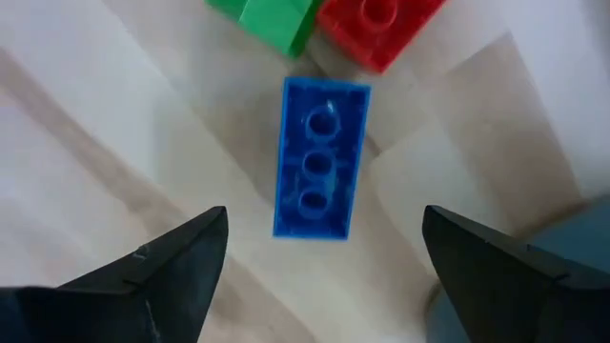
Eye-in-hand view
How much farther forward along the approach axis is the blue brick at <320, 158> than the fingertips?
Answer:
around 2.1 cm
